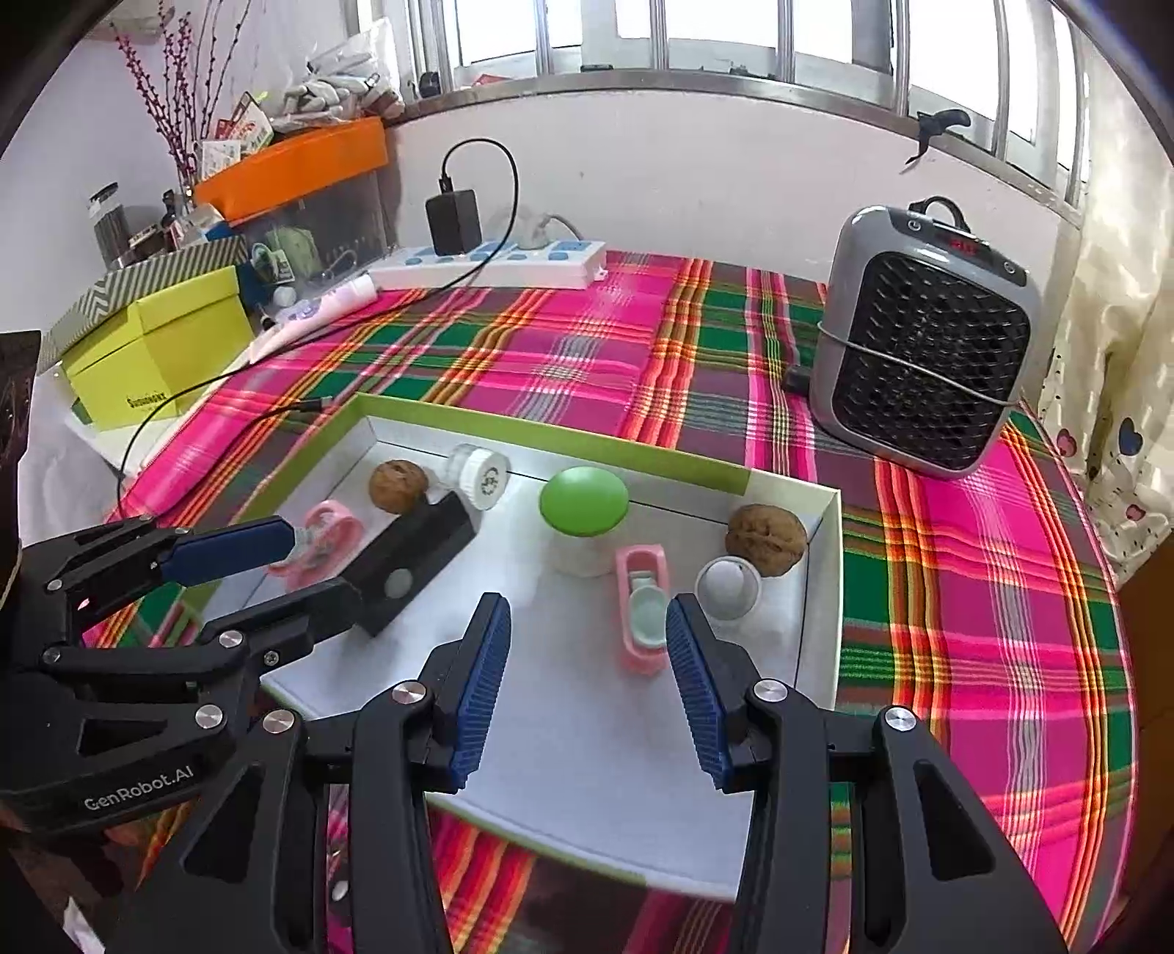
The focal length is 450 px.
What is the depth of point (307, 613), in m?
0.112
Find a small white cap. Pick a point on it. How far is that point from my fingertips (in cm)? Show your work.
Where the fingertips would meet: pixel (587, 616), depth: about 12.9 cm
Small white cap: pixel (486, 472), depth: about 19.2 cm
Ahead = object depth - fingertip depth = 19.2 - 12.9 = 6.3 cm
Right of the fingertips: about -4.3 cm
Down from the fingertips: about -4.5 cm
Straight-line distance = sqrt(ahead^2 + right^2 + down^2) = sqrt(6.3^2 + (-4.3)^2 + (-4.5)^2) = 8.9 cm
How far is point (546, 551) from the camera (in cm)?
18.7
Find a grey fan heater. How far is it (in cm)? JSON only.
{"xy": [927, 326], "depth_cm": 15.2}
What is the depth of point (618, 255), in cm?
43.9
